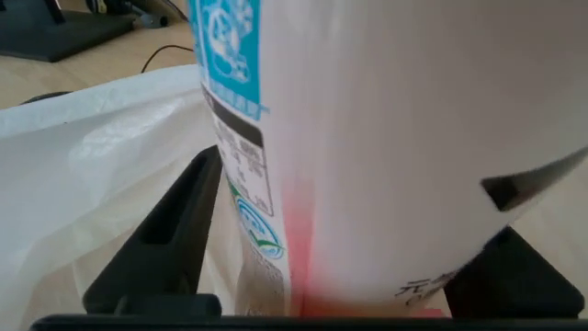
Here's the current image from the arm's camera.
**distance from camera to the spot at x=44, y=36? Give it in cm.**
44.6 cm

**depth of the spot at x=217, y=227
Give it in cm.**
17.6 cm

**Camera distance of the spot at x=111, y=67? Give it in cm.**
40.2 cm

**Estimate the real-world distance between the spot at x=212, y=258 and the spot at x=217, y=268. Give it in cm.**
0.6 cm

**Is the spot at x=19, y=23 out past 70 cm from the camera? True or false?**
false

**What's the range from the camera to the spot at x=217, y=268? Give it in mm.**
160 mm

